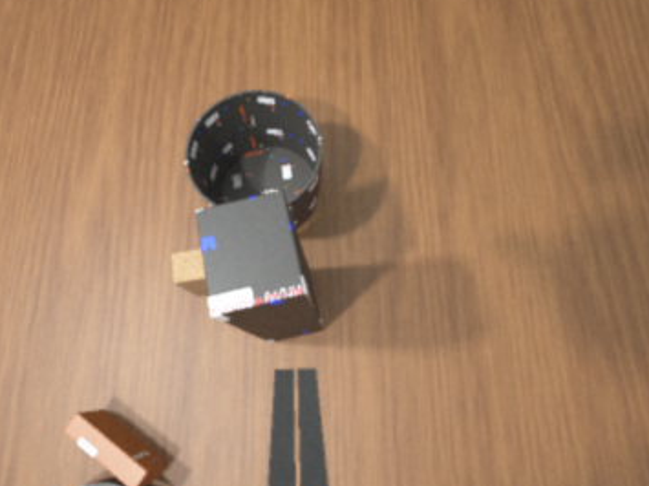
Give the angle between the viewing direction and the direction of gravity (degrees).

approximately 15 deg

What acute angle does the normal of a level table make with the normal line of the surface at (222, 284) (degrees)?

approximately 0 deg

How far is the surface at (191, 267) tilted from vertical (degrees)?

approximately 90 deg

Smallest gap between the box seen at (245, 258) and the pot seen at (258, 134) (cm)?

approximately 3 centimeters

